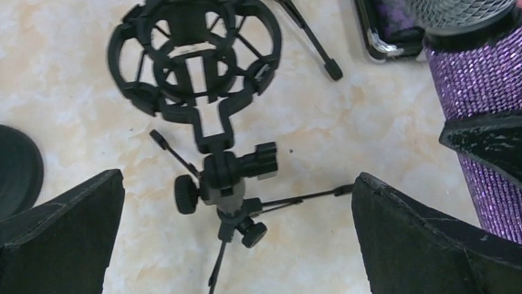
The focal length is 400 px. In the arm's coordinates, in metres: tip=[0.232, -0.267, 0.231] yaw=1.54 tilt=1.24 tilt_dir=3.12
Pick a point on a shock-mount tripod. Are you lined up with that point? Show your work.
Shock-mount tripod: pixel (196, 63)
Where the gripper would land if lowered vertically: (235, 205)
Gap right in the picture ≈ -0.021 m
Gap up in the picture ≈ 0.075 m
Picture right, in the arm's axes = (cos(yaw), sin(yaw)) = (cos(1.54), sin(1.54)) = (0.031, 1.000)
Picture up, in the arm's axes = (-sin(yaw), cos(yaw)) = (-1.000, 0.031)
Move = gap right × picture right + gap up × picture up = -0.021 × (0.031, 1.000) + 0.075 × (-1.000, 0.031) = (-0.076, -0.019) m
Target = tip + move = (0.232, -0.267) + (-0.076, -0.019) = (0.156, -0.286) m
Length of the move = √((-0.076)² + (-0.019)²) = 0.078 m
Lined up (within 0.02 m)? 0.078 ≥ 0.02, so no
